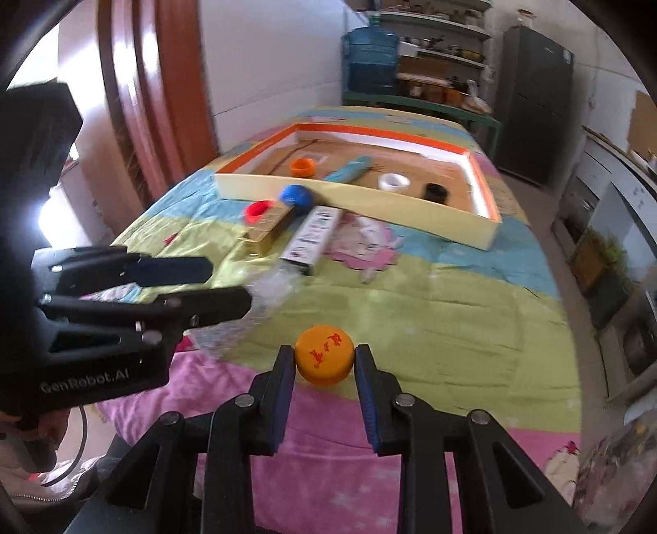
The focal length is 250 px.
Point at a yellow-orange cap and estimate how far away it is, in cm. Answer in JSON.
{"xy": [322, 351], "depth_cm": 11.7}
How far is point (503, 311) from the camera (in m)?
0.158
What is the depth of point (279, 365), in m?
0.100
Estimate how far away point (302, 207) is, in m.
0.225
